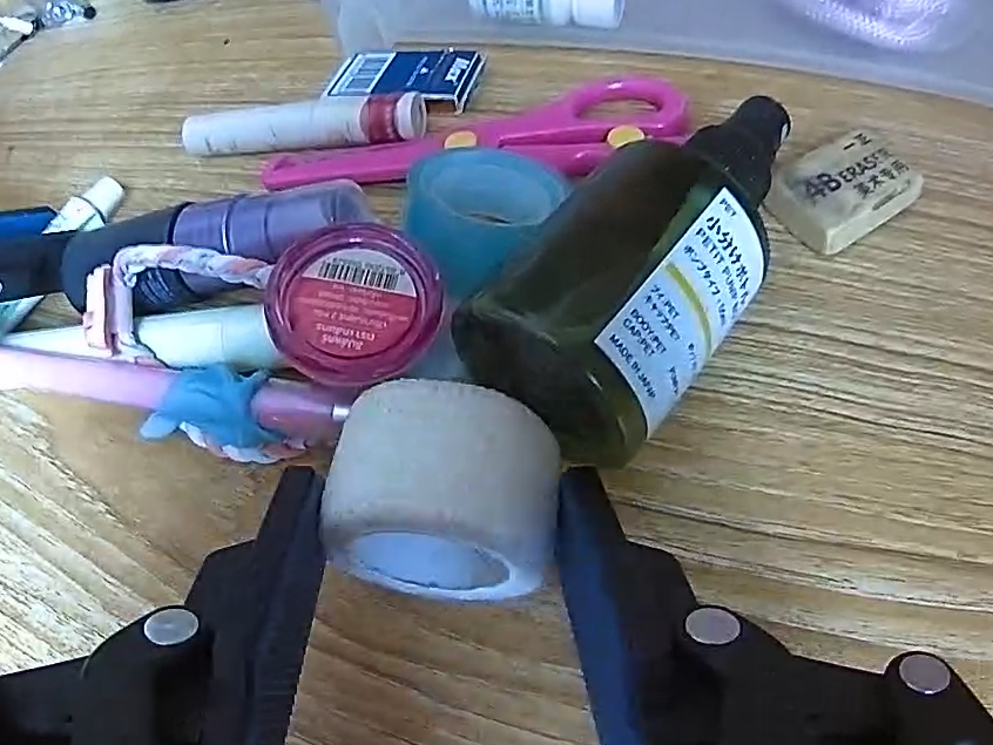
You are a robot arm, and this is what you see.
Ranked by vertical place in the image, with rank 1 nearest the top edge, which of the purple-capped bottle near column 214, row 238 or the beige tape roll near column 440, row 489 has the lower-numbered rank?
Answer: the purple-capped bottle
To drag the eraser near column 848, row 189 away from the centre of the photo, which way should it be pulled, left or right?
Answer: right
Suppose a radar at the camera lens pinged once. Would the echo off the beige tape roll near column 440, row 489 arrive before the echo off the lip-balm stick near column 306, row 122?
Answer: yes
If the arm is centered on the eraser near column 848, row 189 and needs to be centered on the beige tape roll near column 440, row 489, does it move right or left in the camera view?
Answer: left
